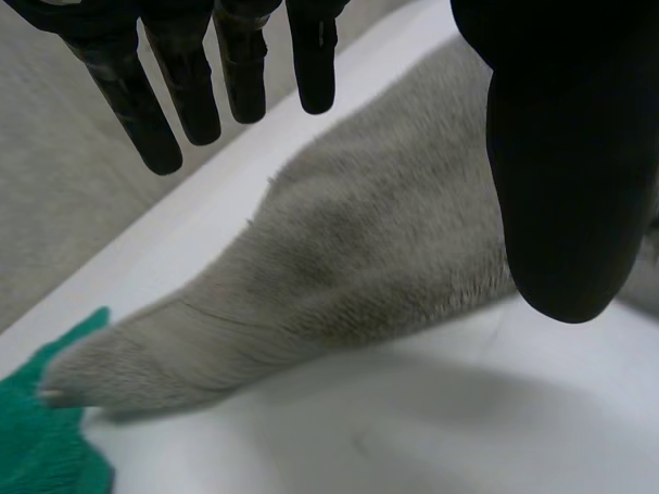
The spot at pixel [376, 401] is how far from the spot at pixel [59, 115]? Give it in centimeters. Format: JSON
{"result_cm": 54.9}

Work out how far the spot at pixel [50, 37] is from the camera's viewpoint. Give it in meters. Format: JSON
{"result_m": 0.510}

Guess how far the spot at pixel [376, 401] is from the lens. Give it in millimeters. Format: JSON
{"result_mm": 156}

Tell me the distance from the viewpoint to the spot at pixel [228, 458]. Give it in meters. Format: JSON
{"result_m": 0.167}

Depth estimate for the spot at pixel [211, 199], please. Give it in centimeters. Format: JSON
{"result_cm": 46.3}

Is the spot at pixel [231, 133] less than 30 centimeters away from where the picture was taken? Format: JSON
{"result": false}

